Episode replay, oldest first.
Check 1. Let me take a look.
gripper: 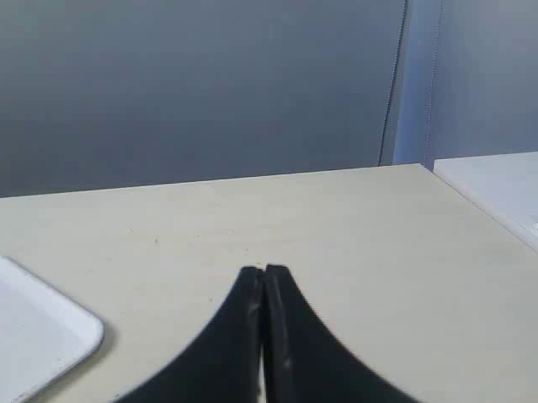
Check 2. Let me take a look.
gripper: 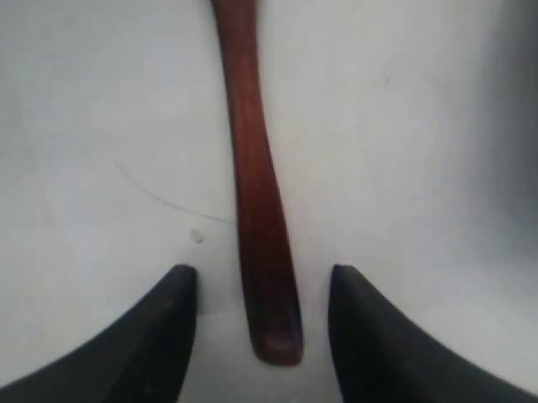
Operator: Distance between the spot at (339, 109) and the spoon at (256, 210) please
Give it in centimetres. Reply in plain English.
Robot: Straight line: 3.3 cm.
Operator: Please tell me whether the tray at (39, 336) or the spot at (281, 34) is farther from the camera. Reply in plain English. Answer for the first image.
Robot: The spot at (281, 34) is further away.
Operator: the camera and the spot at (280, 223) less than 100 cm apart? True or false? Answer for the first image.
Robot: True.
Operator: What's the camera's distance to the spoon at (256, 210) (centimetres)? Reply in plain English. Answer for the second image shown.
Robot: 10.7 cm or so.
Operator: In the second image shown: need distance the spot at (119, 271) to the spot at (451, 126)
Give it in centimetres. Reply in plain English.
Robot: 10.1 cm or so.
